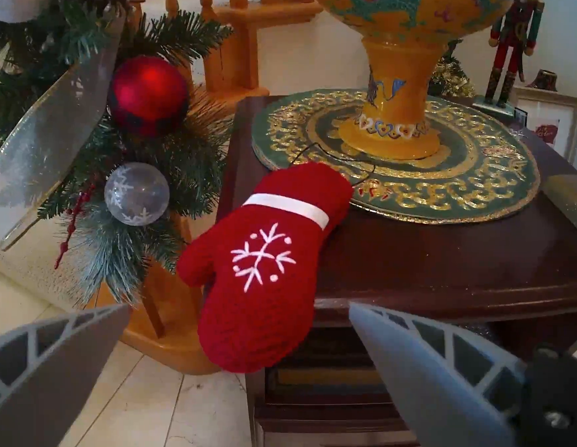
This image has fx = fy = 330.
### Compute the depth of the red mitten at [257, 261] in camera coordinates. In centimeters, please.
I'd estimate 14.9 cm.

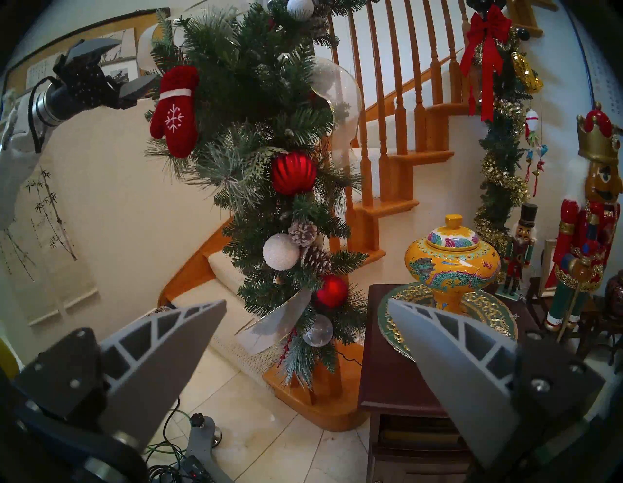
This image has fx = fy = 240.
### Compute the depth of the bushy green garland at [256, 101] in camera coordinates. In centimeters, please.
I'd estimate 35.8 cm.

